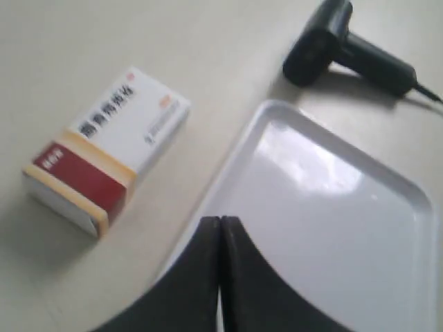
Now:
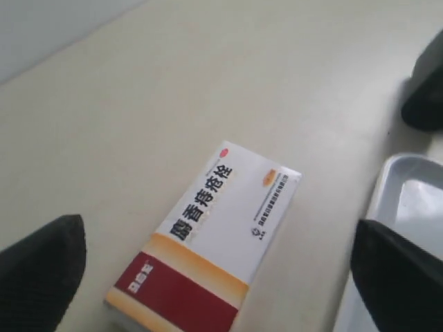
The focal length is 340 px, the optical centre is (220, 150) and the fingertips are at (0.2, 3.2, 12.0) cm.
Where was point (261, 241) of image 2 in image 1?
[151, 146]
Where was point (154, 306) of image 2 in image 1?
[62, 178]
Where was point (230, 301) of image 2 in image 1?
[121, 182]
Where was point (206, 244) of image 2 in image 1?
[109, 142]
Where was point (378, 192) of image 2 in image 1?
[248, 126]
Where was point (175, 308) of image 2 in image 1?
[79, 180]
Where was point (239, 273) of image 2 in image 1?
[130, 165]
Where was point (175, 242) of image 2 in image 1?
[81, 138]
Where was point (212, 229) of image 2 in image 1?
[112, 132]
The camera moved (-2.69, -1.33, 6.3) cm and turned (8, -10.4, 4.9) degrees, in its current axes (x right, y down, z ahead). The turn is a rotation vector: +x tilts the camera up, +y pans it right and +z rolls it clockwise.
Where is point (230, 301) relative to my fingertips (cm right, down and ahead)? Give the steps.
Same point in image 1: (121, 182)
Lens distortion: small
Corrected for the turn = (121, 182) rotated by (-8, 10.4, -4.9) degrees = (189, 235)
Disparity in y = 235 - 301 = -66 px
Pixels from centre = 235 - 150 = 85 px
Depth = (focal length · move down - pixels from centre · move ahead) / disparity = (340 · (-1.33) - 85 · 6.3) / (-66) = (-452.2 - 535.5) / (-66) = -987.7 / (-66) = 15.0 cm
Right of the camera = (x - centre x) · depth / focal length = (230 - 220) · 15.0 / 340 = 0.4 cm
Down from the camera = (y - centre y) · depth / focal length = (301 - 150) · 15.0 / 340 = 6.7 cm
From the fingertips = (right, down, depth) - fingertips = (0.4, 6.7, 15.0) - (0.2, 3.2, 12.0) = (0.2, 3.5, 3.0) cm
Between the fingers? no
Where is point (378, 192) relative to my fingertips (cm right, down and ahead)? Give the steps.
Same point in image 1: (248, 126)
Lens distortion: small
Corrected for the turn = (248, 126) rotated by (-8, 10.4, -4.9) degrees = (312, 169)
Disparity in x = 312 - 378 = -66 px
Pixels from centre = 312 - 220 = 92 px
Depth = (focal length · move right - pixels from centre · move ahead) / disparity = (340 · (-2.69) - 92 · 6.3) / (-66) = (-914.6 - 579.6) / (-66) = -1494.2 / (-66) = 22.6 cm
Right of the camera = (x - centre x) · depth / focal length = (378 - 220) · 22.6 / 340 = 10.5 cm
Down from the camera = (y - centre y) · depth / focal length = (192 - 150) · 22.6 / 340 = 2.8 cm
From the fingertips = (right, down, depth) - fingertips = (10.5, 2.8, 22.6) - (0.2, 3.2, 12.0) = (10.3, -0.4, 10.6) cm
Between the fingers? no
